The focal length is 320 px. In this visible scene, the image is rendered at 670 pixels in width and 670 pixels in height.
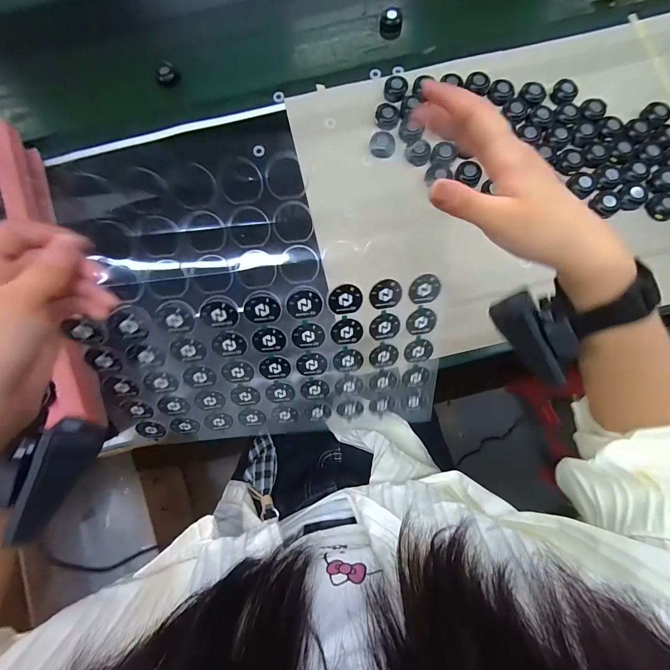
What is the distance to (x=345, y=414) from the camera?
0.288 meters

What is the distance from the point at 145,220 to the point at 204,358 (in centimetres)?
10.0

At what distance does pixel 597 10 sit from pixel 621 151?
9.61 inches

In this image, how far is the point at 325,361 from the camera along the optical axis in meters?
0.255

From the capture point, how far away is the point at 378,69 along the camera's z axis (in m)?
0.422

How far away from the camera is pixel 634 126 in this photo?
38.1 cm

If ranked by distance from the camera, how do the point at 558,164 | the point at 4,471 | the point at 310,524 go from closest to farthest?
the point at 4,471 → the point at 310,524 → the point at 558,164

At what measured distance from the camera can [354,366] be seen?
0.854 ft

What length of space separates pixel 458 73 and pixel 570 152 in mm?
169

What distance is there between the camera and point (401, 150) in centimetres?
39.4

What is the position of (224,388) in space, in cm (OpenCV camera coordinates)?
(-9.1, 4.4, 26.3)

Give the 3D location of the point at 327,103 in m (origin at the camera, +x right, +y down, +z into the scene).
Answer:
(-0.009, -0.298, 0.413)

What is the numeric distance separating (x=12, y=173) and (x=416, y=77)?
1.572 ft

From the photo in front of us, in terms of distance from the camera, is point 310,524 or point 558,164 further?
point 558,164

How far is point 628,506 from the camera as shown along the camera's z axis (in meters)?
0.218

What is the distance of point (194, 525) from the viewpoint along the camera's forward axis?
323 millimetres

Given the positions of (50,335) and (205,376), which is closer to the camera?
(50,335)

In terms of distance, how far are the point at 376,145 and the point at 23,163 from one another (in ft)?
1.361

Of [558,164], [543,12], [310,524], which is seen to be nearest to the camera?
[310,524]

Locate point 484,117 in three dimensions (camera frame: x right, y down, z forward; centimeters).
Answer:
(8.6, -12.5, 18.4)

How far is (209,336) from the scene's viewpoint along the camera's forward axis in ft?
0.748

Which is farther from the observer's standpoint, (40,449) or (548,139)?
(548,139)

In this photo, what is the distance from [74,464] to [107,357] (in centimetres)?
7.1
